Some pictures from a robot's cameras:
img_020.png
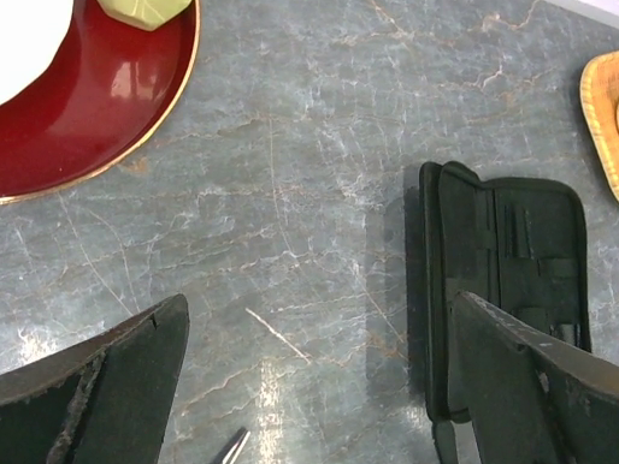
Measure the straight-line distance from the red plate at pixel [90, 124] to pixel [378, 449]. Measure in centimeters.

33.9

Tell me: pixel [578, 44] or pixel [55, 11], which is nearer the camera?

pixel [55, 11]

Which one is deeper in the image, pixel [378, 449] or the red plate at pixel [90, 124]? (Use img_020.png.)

pixel [378, 449]

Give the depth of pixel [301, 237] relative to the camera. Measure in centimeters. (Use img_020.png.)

39.2

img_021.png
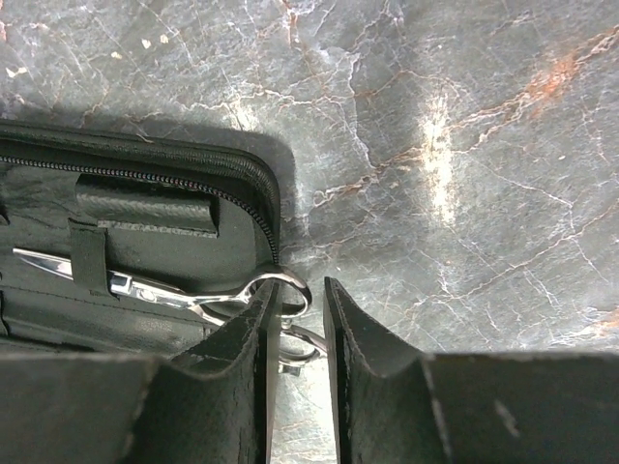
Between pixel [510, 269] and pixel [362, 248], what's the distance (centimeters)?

6.0

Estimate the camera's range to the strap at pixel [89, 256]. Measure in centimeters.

16.6

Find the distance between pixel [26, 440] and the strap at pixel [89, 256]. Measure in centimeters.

15.5

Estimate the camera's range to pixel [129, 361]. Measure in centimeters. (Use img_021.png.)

3.5

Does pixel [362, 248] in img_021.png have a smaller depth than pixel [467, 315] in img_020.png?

No.

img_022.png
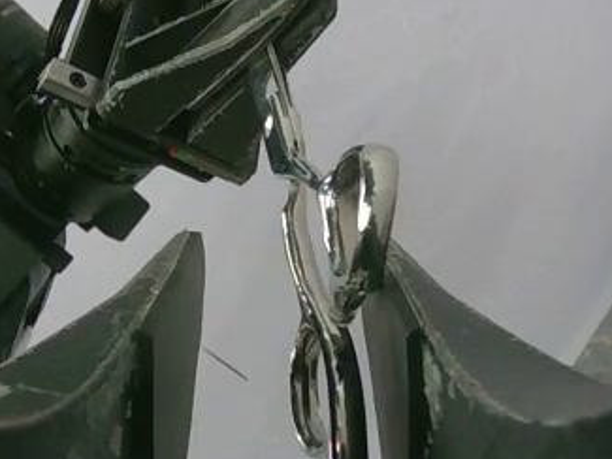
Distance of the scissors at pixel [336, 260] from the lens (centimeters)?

12.5

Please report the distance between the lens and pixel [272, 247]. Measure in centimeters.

75.0

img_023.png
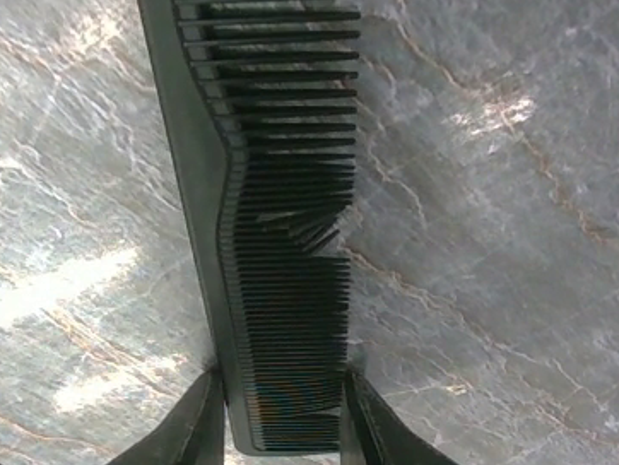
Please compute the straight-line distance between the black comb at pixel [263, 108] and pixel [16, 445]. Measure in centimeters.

12.4

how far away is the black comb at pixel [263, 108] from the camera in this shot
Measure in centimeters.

9.8

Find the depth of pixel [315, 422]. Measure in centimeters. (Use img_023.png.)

15.1

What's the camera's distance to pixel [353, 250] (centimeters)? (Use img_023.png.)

11.9

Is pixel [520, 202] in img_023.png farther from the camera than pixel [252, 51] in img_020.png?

No.

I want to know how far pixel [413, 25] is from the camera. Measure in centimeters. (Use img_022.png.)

74.8

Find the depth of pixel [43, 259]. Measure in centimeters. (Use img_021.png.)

17.5

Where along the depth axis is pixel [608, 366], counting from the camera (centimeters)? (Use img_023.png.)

14.0

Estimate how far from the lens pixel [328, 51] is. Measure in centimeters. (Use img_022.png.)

73.2

